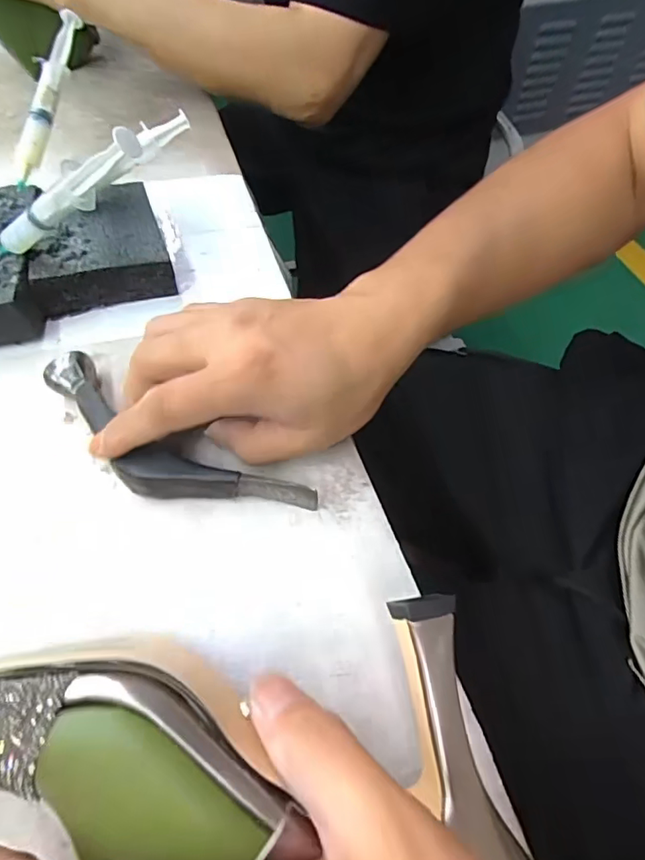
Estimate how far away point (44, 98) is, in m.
0.37
